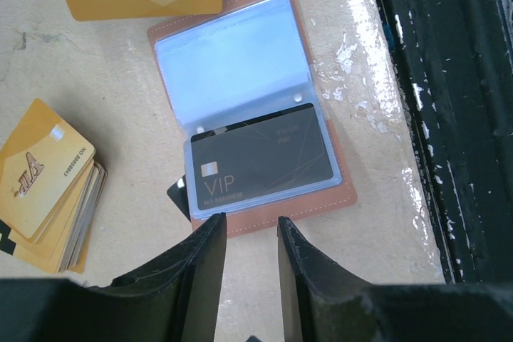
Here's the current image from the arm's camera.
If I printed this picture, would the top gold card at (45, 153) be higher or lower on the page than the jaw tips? The top gold card at (45, 153) is higher in the picture.
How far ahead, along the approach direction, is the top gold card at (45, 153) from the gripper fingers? 0.068 m in the pointing direction.
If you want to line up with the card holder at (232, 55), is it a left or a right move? My answer: left.
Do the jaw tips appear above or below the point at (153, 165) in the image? In the image, the jaw tips are below the point at (153, 165).
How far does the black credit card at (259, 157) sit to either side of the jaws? 0.003 m to the right to line up with the black credit card at (259, 157).
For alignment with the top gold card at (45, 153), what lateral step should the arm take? 0.143 m to the left, more or less.
